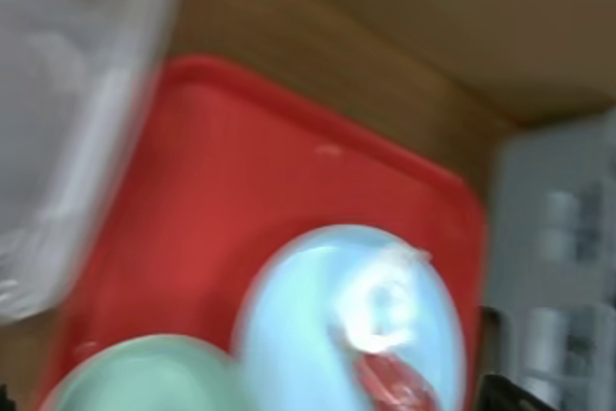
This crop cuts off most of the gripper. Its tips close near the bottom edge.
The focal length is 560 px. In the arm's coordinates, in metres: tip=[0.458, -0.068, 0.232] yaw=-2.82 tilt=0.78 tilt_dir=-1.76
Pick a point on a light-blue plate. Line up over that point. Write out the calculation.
Light-blue plate: at (313, 296)
Going straight down, the gripper lands at: (48, 343)
Offset right in the picture ~ 0.171 m
Offset up in the picture ~ 0.032 m
Picture right, in the arm's axes = (cos(yaw), sin(yaw)) = (cos(-2.82), sin(-2.82)) = (-0.949, -0.316)
Picture up, in the arm's axes = (-sin(yaw), cos(yaw)) = (0.316, -0.949)
Move = offset right * picture right + offset up * picture up = 0.171 * (-0.949, -0.316) + 0.032 * (0.316, -0.949) = (-0.152, -0.084) m
Goal = tip + move = (0.458, -0.068) + (-0.152, -0.084) = (0.306, -0.152) m
Distance to move = sqrt((-0.152)**2 + (-0.084)**2) = 0.174 m
Lined up already (within 0.02 m)? 0.174 >= 0.02, so no
